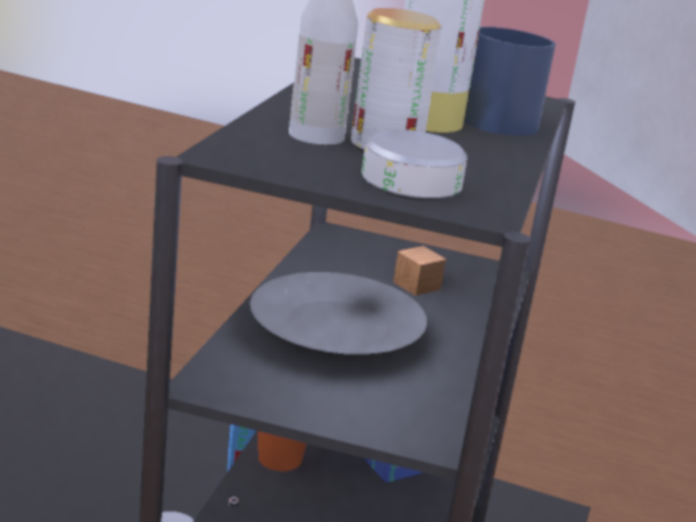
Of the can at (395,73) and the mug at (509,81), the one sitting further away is the mug.
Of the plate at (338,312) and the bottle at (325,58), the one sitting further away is the plate.
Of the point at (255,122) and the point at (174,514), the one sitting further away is the point at (174,514).
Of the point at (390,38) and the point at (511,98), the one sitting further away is the point at (511,98).
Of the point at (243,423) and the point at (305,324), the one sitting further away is the point at (305,324).
